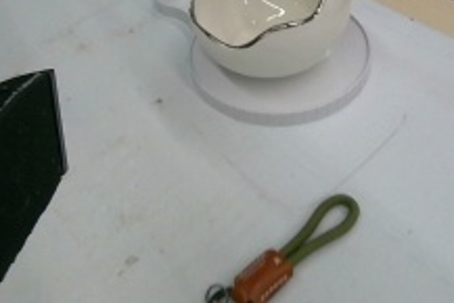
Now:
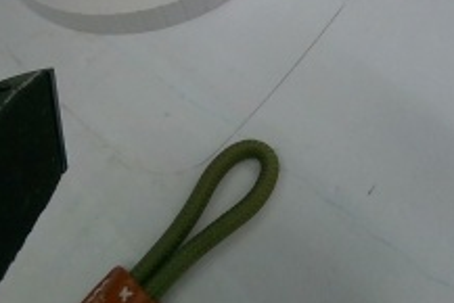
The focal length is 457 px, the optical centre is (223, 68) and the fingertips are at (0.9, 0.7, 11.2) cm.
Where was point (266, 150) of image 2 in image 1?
[352, 201]
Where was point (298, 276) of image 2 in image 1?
[368, 269]
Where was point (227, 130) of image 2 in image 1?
[329, 188]
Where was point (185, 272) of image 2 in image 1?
[305, 258]
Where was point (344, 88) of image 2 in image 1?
[398, 174]
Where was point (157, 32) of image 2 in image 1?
[286, 128]
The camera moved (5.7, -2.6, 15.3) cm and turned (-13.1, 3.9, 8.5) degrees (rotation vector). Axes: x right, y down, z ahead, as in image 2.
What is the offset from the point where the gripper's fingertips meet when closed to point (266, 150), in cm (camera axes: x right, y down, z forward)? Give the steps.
Match in image 1: (352, 201)
Lens distortion: small
Corrected for the turn = (352, 201) rotated by (13.1, -3.9, -8.5) degrees = (325, 75)
Disparity in y = 75 - 150 = -75 px
Pixels from centre = 75 - 68 = 7 px
Depth = (focal length · move down - pixels from centre · move ahead) / disparity = (457 · (-2.6) - 7 · 15.3) / (-75) = (-1188.2 - 107.1) / (-75) = -1295.3 / (-75) = 17.3 cm
Right of the camera = (x - centre x) · depth / focal length = (266 - 223) · 17.3 / 457 = 1.6 cm
Down from the camera = (y - centre y) · depth / focal length = (150 - 68) · 17.3 / 457 = 3.1 cm
From the fingertips = (right, down, depth) - fingertips = (1.6, 3.1, 17.3) - (0.9, 0.7, 11.2) = (0.7, 2.4, 6.1) cm
Would the fingertips close on that exact spot? no
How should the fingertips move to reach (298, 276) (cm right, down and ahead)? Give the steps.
Match in image 1: (368, 269)
Lens distortion: small
Corrected for the turn = (368, 269) rotated by (13.1, -3.9, -8.5) degrees = (345, 133)
Disparity in y = 133 - 276 = -143 px
Pixels from centre = 133 - 68 = 65 px
Depth = (focal length · move down - pixels from centre · move ahead) / disparity = (457 · (-2.6) - 65 · 15.3) / (-143) = (-1188.2 - 994.5) / (-143) = -2182.7 / (-143) = 15.3 cm
Right of the camera = (x - centre x) · depth / focal length = (298 - 223) · 15.3 / 457 = 2.5 cm
Down from the camera = (y - centre y) · depth / focal length = (276 - 68) · 15.3 / 457 = 7.0 cm
From the fingertips = (right, down, depth) - fingertips = (2.5, 7.0, 15.3) - (0.9, 0.7, 11.2) = (1.6, 6.3, 4.1) cm
Would the fingertips close on that exact spot? no
